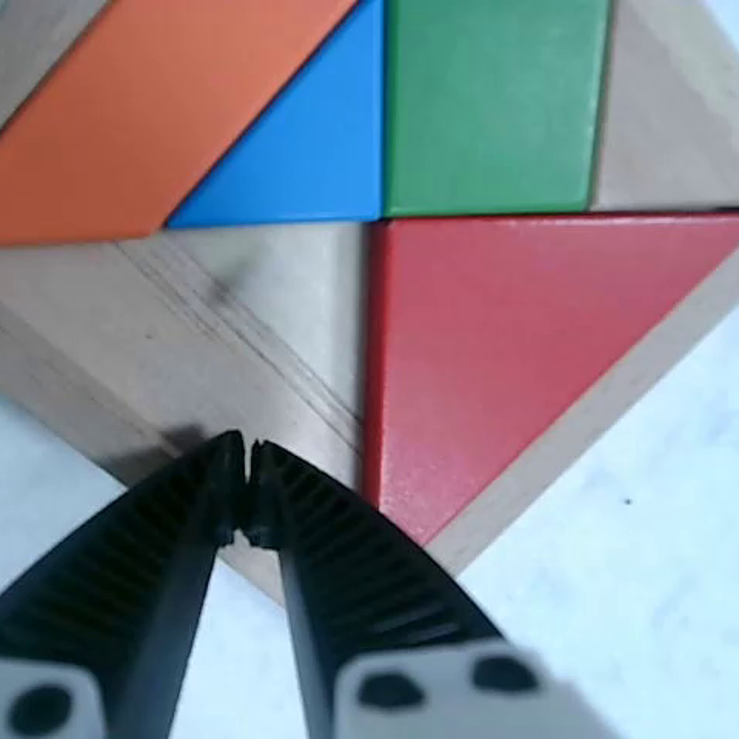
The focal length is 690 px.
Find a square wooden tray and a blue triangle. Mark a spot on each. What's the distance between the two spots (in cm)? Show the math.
Square wooden tray: at (62, 362), depth ≈ 13.0 cm
Blue triangle: at (299, 154), depth ≈ 12.4 cm
Offset in the image plane ≈ 5.8 cm
Depth offset = 13.0 - 12.4 = 0.6 cm
Straight-line distance = √(offset in the image plane² + depth offset²) = √(5.8² + 0.6²) = 5.8 cm
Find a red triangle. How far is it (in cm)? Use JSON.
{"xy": [507, 341], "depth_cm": 14.0}
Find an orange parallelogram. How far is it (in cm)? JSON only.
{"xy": [130, 116], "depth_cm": 11.6}
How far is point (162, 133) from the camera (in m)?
0.12
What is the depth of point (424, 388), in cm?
14.0
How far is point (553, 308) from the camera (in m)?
0.14
